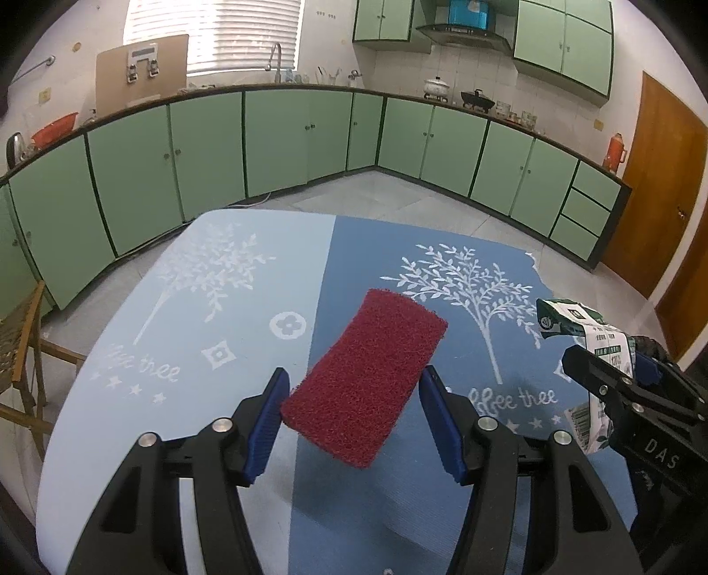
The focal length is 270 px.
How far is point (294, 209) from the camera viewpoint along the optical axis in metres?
1.514

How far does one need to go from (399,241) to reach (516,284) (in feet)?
0.562

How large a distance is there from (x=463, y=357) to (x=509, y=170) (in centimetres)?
194.4

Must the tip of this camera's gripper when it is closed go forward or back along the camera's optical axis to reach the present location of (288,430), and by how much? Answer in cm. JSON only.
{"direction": "forward", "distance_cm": 3.4}

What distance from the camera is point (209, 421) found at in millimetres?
158

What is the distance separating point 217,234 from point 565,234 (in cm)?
210.1

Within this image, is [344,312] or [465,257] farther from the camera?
[465,257]

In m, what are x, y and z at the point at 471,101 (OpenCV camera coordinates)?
(0.938, -1.590, 1.576)

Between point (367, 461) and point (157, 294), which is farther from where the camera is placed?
point (157, 294)

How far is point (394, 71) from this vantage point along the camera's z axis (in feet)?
6.599

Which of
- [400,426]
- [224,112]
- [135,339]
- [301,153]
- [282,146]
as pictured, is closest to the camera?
[400,426]

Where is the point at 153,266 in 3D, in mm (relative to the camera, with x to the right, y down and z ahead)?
(-255, -43, 273)

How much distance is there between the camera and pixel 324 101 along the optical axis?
4.692 ft

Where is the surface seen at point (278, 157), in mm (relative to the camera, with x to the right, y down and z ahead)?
(-466, -882, 1459)

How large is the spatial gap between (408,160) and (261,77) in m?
1.372

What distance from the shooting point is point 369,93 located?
167.7cm

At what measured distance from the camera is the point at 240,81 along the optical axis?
1.251 metres

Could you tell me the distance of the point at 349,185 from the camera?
1897 mm

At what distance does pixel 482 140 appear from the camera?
156.3 centimetres

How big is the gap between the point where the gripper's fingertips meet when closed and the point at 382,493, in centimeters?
8.8

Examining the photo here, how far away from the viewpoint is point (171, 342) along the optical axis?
0.200 m

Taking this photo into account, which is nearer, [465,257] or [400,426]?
[400,426]

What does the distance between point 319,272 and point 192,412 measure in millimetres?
189

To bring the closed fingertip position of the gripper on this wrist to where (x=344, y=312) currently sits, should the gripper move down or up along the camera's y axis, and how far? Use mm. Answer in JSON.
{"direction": "up", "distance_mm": 24}

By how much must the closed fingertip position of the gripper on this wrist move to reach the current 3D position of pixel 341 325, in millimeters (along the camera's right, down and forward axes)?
(-11, -13, 108)

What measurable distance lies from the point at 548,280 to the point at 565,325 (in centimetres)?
151.0

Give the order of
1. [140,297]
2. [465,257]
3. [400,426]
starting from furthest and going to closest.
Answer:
[465,257] > [140,297] > [400,426]
